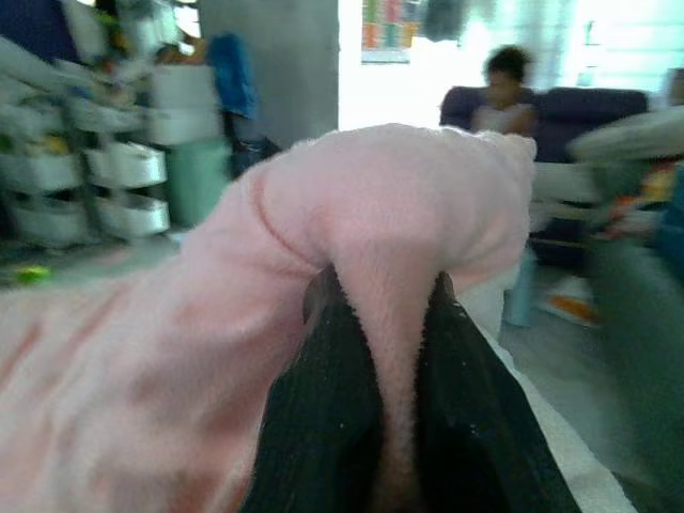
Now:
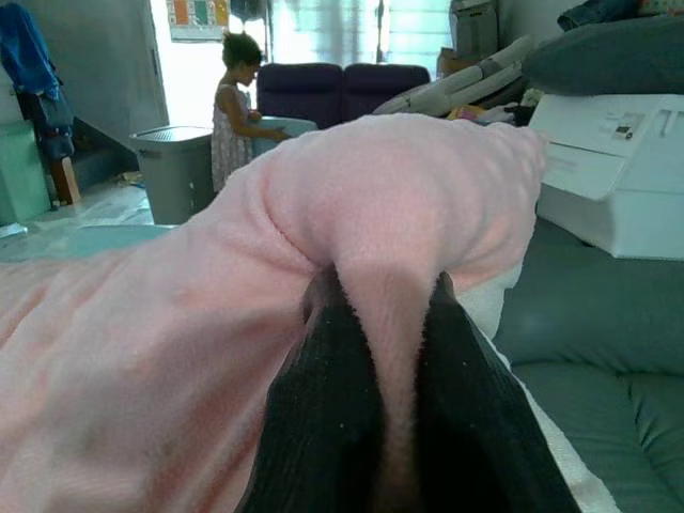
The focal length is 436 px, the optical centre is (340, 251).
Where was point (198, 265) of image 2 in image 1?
moved
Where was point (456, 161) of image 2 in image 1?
moved
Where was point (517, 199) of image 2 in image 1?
moved
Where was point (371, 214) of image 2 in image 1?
moved
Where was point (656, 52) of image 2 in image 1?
out of view
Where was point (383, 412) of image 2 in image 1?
on the gripper
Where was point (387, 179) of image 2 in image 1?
moved
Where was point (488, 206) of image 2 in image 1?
moved
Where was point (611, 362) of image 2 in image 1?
out of view
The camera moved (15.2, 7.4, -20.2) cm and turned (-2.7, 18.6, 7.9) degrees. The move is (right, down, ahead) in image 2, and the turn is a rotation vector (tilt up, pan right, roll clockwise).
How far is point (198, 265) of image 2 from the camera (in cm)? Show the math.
Same point in image 1: it moved, so can't triangulate
Depth by eye ≈ 11.0 cm
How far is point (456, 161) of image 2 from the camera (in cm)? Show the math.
Same point in image 1: it moved, so can't triangulate
Depth by eye ≈ 9.6 cm
